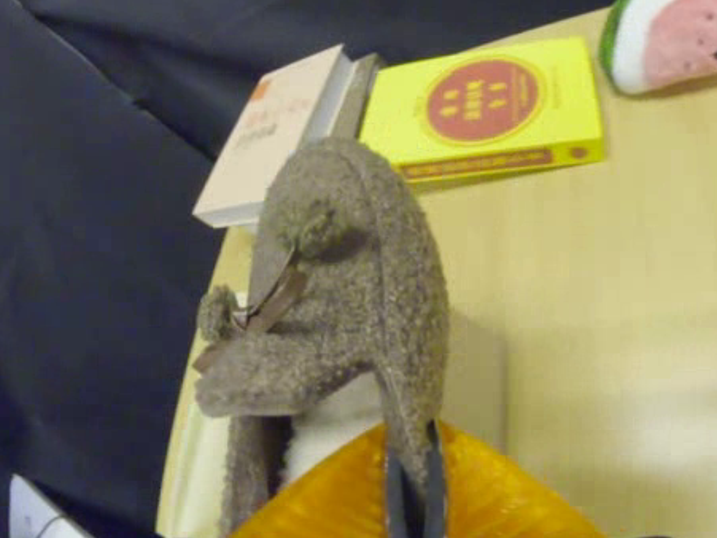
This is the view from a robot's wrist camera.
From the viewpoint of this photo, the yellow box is 52.9 cm away.
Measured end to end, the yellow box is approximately 26.2 cm.
